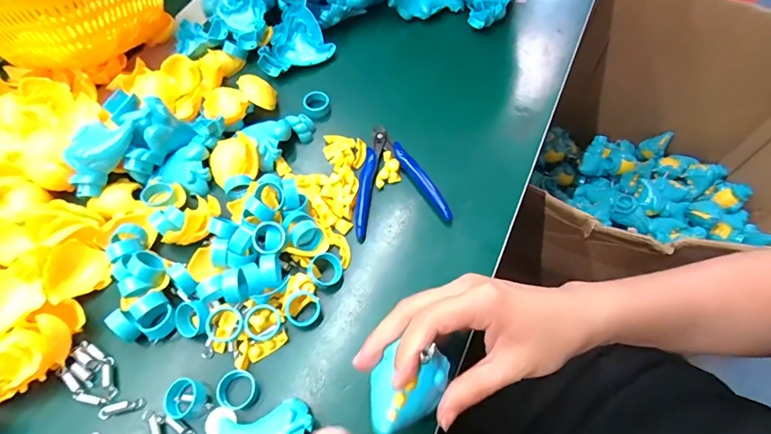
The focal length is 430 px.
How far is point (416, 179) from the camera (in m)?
0.382
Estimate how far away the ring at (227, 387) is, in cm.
30.4
